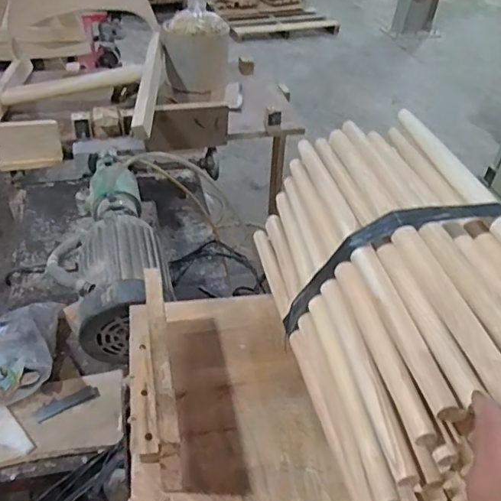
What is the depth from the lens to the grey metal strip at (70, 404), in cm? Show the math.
Edges: (34, 417), (98, 388)
True size across the line of sight ≈ 12.8 cm
Size in the image = √((98 − 34)² + (417 − 388)²) = 70 px
Focal length ≈ 500 px
Distance = focal length × true size ÷ size in the image = 500 × 12.8 ÷ 70 = 91.4 cm
